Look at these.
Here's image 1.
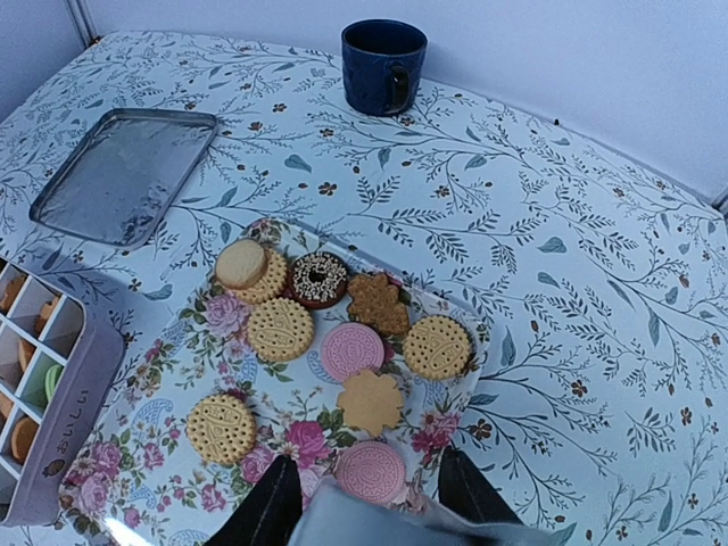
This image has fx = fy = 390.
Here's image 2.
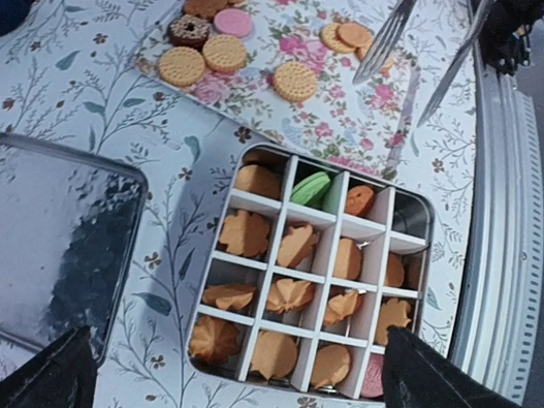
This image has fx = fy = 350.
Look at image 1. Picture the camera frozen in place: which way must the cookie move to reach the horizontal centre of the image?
Right
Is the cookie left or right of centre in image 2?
Left
